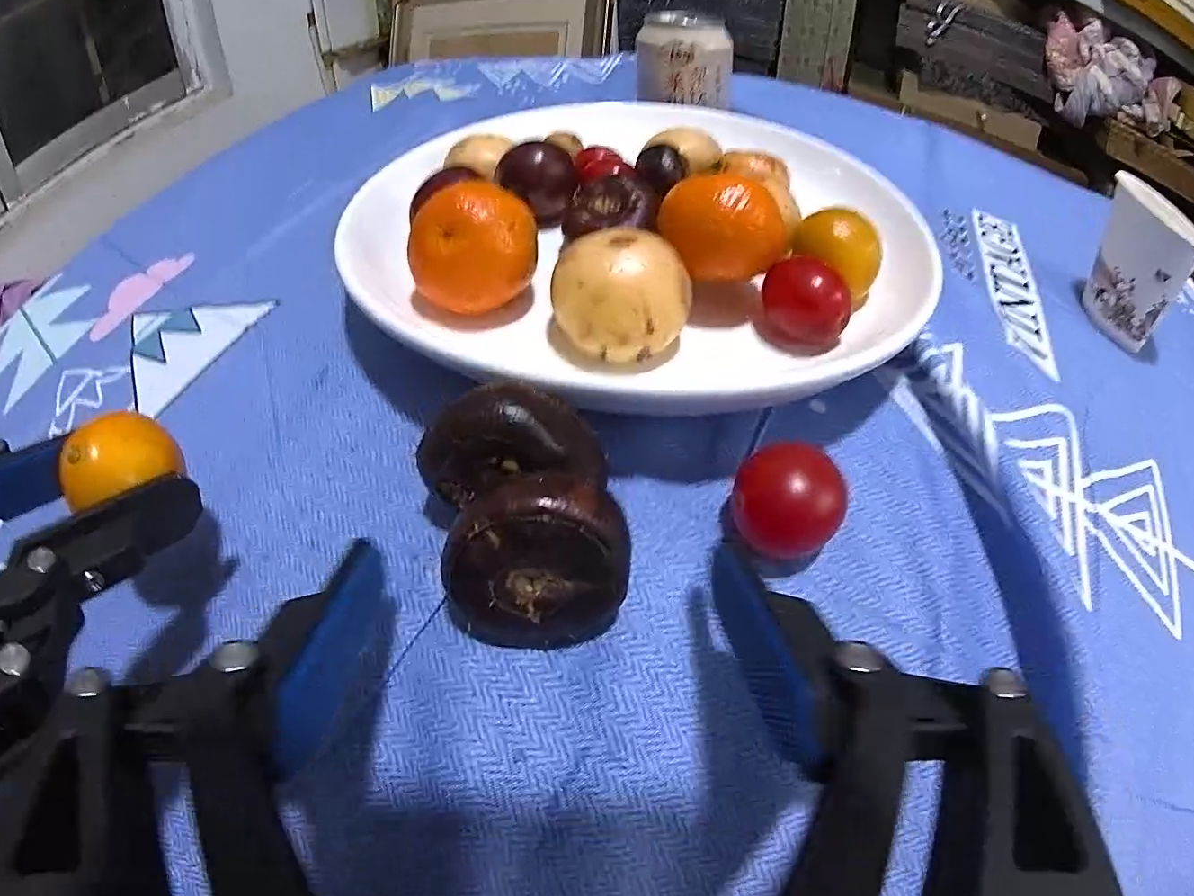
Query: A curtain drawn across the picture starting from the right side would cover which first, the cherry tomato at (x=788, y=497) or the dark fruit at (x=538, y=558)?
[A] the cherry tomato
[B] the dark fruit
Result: [A]
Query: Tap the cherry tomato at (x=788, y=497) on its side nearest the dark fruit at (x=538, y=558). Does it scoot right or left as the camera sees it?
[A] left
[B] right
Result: [B]
